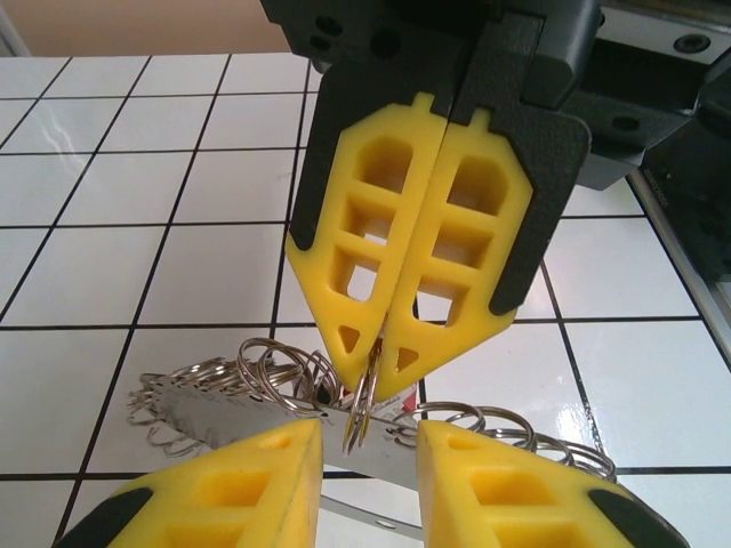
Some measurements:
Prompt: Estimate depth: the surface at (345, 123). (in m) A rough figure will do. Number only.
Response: 0.09

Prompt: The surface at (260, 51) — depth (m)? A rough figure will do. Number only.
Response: 0.61

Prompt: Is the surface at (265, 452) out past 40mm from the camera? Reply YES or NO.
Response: YES

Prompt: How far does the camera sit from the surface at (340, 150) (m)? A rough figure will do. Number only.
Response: 0.09

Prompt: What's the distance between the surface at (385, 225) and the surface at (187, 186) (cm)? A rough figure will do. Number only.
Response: 35

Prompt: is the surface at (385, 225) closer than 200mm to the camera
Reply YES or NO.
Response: YES

